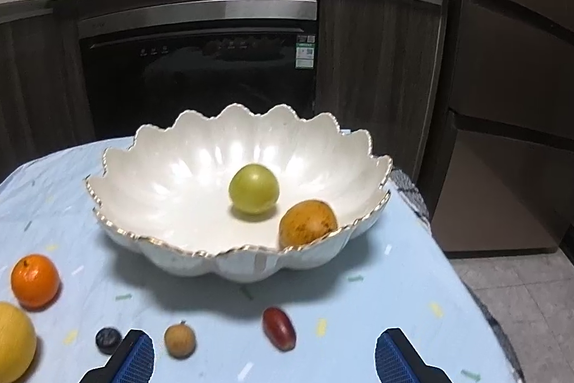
Operator: If the robot picked up the green fruit near column 254, row 189, would it need to carry it left or right to reach the scalloped white bowl near column 161, row 192?
Robot: left
Operator: In this photo, which way must the small tan round fruit near column 180, row 338 travel vertically to reach the green fruit near column 254, row 189: up or down?
Robot: up
Operator: With the camera as the reference point, is the scalloped white bowl near column 161, row 192 farther or closer than the small tan round fruit near column 180, row 338?
Robot: farther
Operator: Is the green fruit near column 254, row 189 wider than 80 millimeters in width? True or false?
Robot: false
Operator: To end up at the small tan round fruit near column 180, row 338, does the green fruit near column 254, row 189 have to move farther from the camera or closer to it?
Robot: closer
